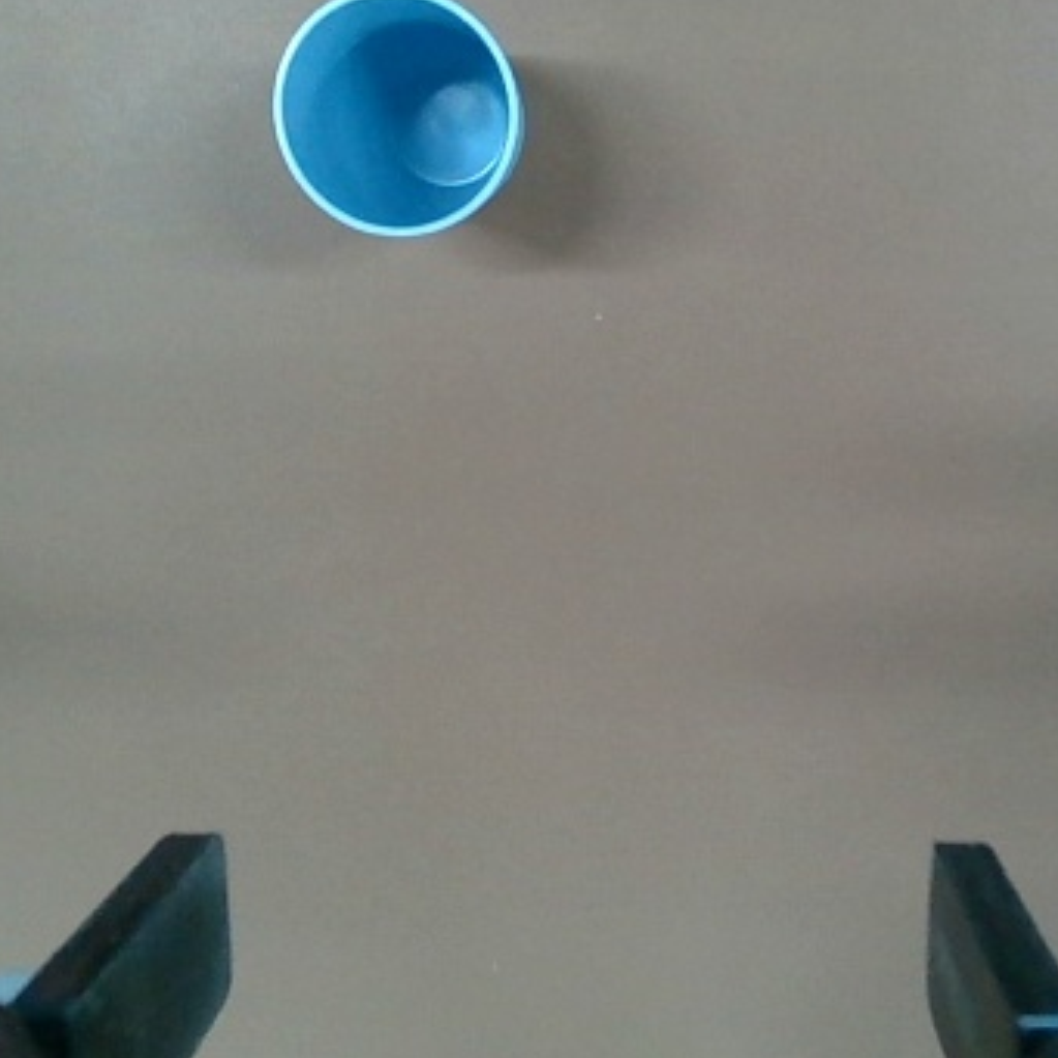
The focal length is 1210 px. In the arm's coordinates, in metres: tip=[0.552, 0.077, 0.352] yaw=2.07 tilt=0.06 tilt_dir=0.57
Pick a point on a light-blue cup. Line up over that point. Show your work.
Light-blue cup: pixel (395, 82)
Where the gripper would land: (631, 428)
Error right in the picture ≈ -0.089 m
Error up in the picture ≈ 0.141 m
Picture right, in the arm's axes = (cos(yaw), sin(yaw)) = (cos(2.07), sin(2.07)) = (-0.479, 0.878)
Picture up, in the arm's axes = (-sin(yaw), cos(yaw)) = (-0.878, -0.479)
Move = error right · picture right + error up · picture up = -0.089 · (-0.479, 0.878) + 0.141 · (-0.878, -0.479) = (-0.081, -0.146) m
Target = tip + move = (0.552, 0.077) + (-0.081, -0.146) = (0.471, -0.069) m
Length of the move = √((-0.081)² + (-0.146)²) = 0.167 m
Lined up before the move (within 0.02 m)? 0.167 ≥ 0.02, so no
